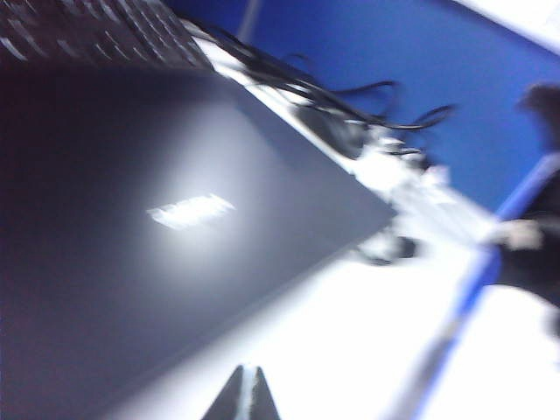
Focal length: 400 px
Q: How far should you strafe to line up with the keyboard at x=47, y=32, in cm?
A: left 19.3
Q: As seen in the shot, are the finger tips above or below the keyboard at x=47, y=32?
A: below
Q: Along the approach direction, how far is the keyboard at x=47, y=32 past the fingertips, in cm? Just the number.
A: 29.4
